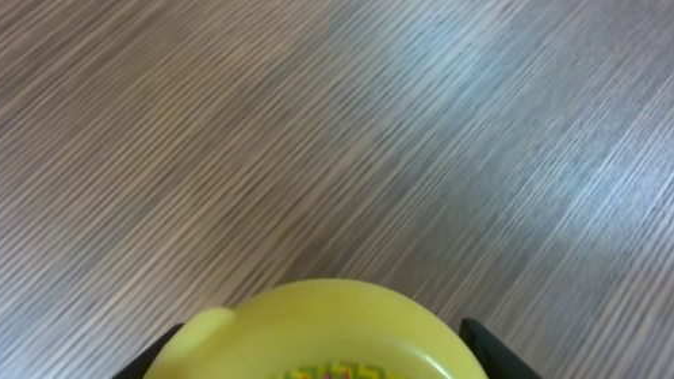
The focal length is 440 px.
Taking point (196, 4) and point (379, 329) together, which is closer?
point (379, 329)

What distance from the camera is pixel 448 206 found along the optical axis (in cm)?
19.1

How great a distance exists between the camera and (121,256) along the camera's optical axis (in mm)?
151

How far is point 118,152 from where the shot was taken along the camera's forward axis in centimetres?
15.4

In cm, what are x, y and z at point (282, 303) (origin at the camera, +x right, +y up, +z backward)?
(-0.9, -1.9, -7.2)

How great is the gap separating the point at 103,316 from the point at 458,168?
0.493ft

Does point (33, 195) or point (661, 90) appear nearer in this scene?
point (33, 195)

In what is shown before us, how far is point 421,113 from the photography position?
191 millimetres

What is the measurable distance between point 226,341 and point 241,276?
0.317 ft

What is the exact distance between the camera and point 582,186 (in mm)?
213

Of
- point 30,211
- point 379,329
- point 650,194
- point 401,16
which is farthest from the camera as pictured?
point 650,194

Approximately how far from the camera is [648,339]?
0.710ft

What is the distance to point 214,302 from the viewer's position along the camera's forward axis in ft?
0.519

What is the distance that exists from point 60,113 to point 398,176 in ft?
0.422

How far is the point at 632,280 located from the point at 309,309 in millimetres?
211

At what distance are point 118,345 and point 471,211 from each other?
148 mm

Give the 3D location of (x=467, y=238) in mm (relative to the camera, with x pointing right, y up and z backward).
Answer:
(57, -22, -192)

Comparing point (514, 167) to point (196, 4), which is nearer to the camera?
point (196, 4)

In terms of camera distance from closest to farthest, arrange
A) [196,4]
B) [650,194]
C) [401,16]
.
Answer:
[196,4] < [401,16] < [650,194]

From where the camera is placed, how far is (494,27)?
20.8 centimetres

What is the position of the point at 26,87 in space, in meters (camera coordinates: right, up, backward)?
(-0.106, 0.035, -0.147)

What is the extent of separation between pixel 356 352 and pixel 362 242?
111 millimetres

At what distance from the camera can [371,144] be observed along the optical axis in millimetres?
183
